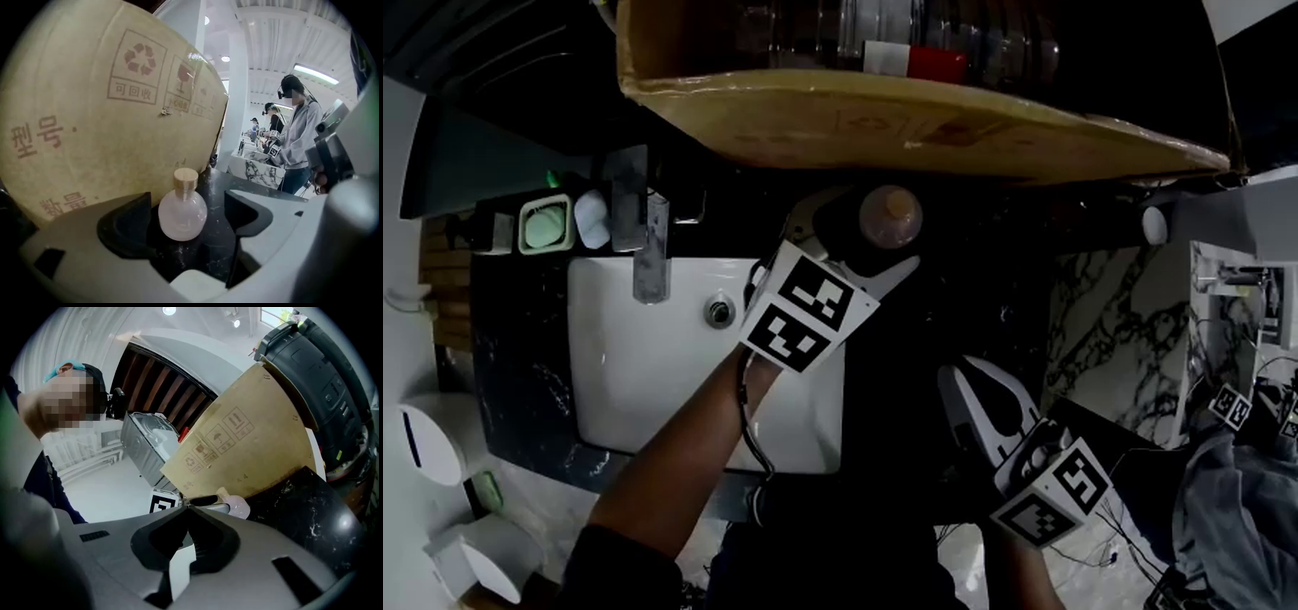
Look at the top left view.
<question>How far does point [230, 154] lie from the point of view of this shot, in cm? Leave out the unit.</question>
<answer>129</answer>
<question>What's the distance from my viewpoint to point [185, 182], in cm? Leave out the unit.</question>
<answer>10</answer>
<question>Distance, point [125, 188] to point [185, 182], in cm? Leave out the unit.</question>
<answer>8</answer>
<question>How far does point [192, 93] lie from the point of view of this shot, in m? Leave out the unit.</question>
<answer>0.14</answer>
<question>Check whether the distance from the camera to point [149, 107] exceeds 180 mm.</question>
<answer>no</answer>
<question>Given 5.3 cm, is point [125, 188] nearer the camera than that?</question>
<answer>no</answer>
